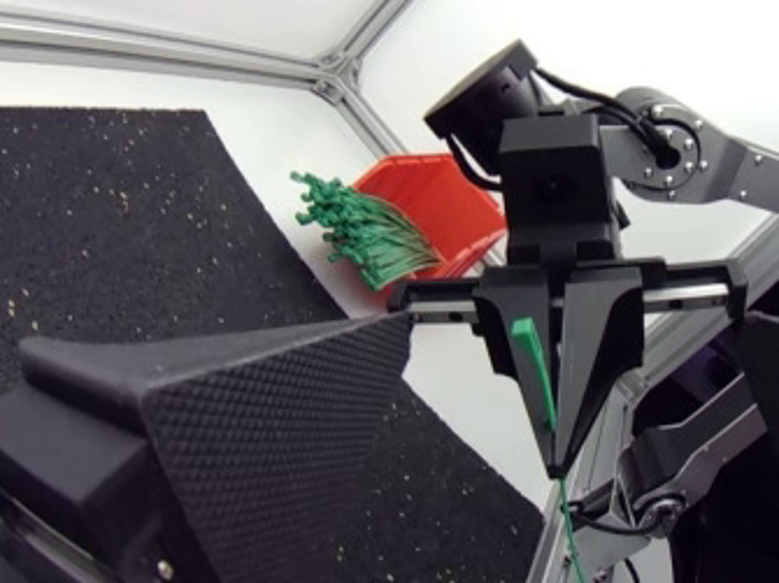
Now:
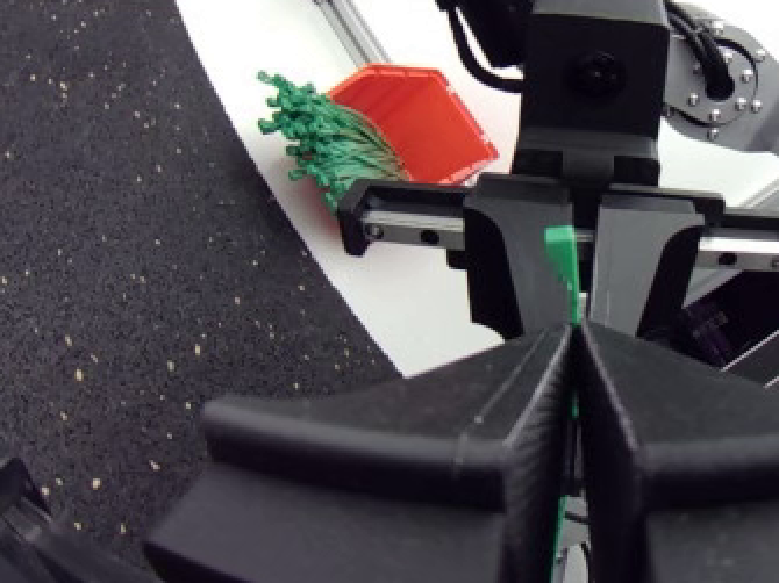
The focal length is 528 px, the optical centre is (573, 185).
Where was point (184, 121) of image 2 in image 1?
[231, 220]
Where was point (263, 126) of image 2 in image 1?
[301, 218]
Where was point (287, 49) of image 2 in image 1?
[312, 149]
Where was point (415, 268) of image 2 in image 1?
[450, 332]
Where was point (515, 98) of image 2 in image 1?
hidden
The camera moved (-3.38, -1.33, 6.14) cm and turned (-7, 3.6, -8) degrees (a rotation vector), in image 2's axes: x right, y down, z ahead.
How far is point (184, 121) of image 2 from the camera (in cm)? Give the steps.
In image 1: (231, 220)
Lens distortion: too large to triangulate
Depth by eye ≈ 35.0 cm
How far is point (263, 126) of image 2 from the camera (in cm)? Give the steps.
In image 1: (301, 218)
Lens distortion: too large to triangulate
Depth by eye ≈ 38.0 cm
